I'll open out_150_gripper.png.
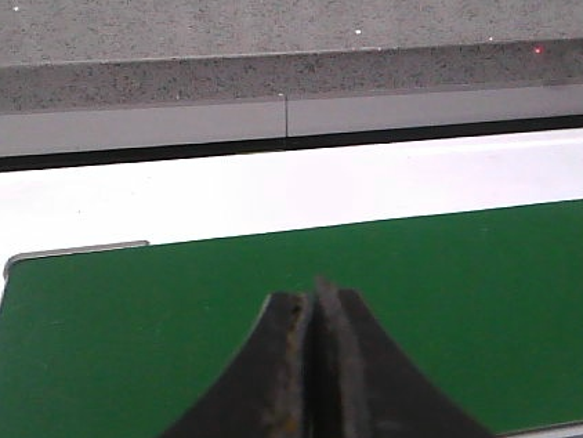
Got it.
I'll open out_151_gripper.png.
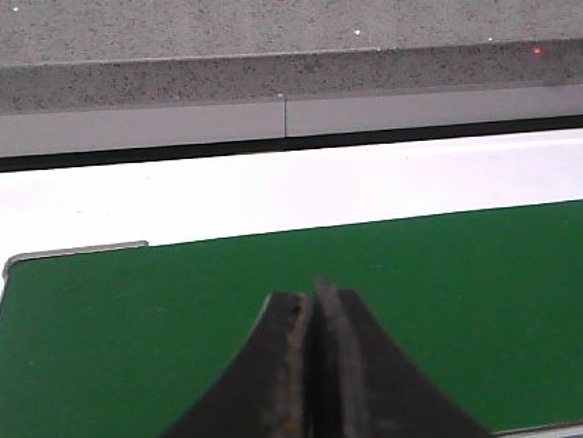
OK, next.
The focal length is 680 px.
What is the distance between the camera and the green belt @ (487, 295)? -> It's 0.368 m away.
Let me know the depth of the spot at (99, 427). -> The camera is 0.311 m from the spot at (99, 427).
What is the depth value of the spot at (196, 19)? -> Estimated at 0.587 m.
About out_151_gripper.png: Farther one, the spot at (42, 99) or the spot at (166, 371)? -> I'd go with the spot at (42, 99).
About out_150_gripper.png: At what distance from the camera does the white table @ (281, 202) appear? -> Somewhere near 0.542 m.
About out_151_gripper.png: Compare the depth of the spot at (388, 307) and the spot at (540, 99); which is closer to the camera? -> That would be the spot at (388, 307).
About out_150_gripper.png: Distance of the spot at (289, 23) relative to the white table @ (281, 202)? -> approx 0.159 m
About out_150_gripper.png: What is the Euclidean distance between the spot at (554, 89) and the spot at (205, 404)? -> Roughly 0.596 m.
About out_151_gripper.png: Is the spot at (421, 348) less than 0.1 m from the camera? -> no
